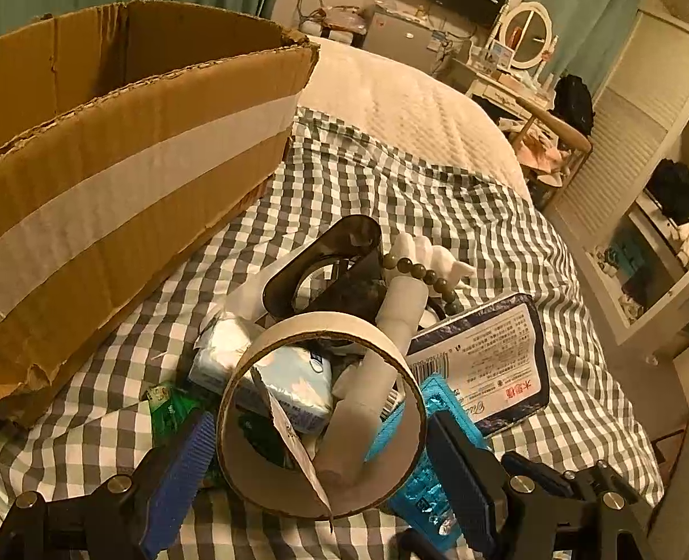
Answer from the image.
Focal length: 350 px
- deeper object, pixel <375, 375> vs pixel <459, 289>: pixel <459, 289>
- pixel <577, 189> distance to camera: 82.3 inches
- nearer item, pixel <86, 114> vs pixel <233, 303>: pixel <86, 114>
